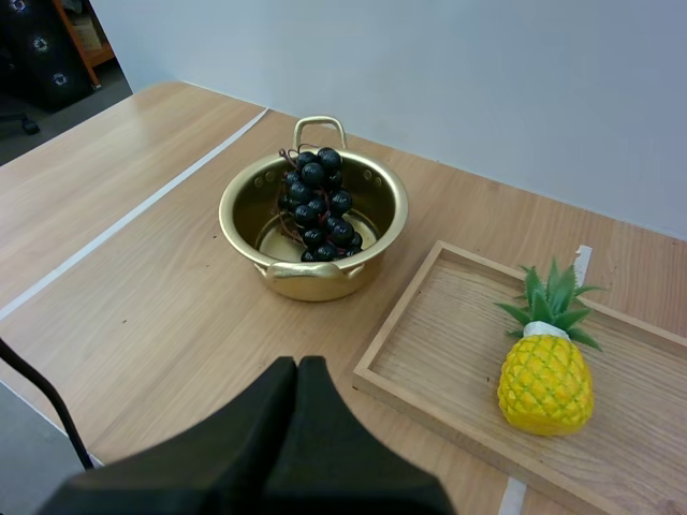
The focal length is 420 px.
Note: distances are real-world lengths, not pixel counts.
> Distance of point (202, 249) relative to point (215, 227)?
About 3.2 centimetres, straight-line.
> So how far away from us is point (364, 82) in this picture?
The depth is 49.7 centimetres.
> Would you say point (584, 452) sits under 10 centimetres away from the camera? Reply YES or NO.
NO
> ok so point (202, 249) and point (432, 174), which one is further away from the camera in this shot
The more distant is point (432, 174).
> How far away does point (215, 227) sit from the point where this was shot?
44.9 centimetres or so.
